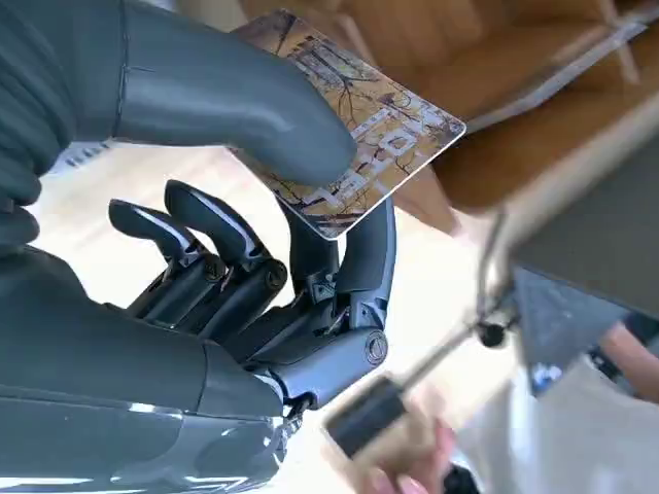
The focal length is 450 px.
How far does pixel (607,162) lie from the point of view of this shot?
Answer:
41.6 cm, roughly.
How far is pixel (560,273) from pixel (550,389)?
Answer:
Around 36.1 cm, point to point.
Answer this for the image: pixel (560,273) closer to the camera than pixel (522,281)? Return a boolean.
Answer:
True
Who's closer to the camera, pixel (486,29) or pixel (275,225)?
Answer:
The nearer one is pixel (486,29).
